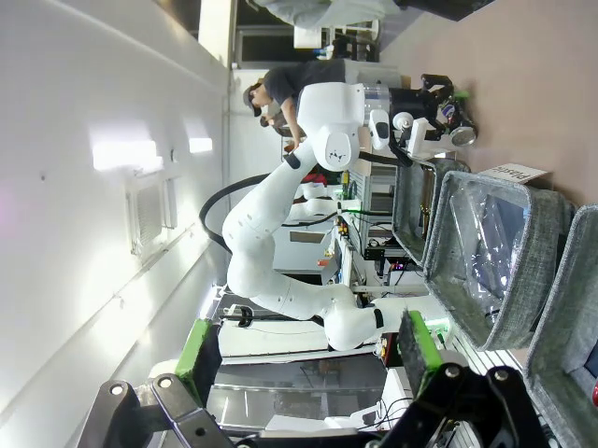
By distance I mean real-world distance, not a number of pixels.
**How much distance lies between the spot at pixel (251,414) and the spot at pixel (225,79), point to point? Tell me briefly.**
Around 4.77 metres.

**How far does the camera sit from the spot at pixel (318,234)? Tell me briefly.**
Estimated at 3.19 metres.

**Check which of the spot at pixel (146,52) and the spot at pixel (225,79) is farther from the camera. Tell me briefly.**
The spot at pixel (225,79) is farther.

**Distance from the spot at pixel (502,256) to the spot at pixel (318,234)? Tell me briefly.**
I'd say 2.68 metres.

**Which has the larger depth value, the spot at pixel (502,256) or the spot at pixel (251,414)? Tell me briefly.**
The spot at pixel (251,414) is the farther one.

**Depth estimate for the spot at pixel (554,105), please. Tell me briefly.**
Close to 0.36 metres.

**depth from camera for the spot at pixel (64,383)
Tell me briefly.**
About 1.51 metres from the camera.

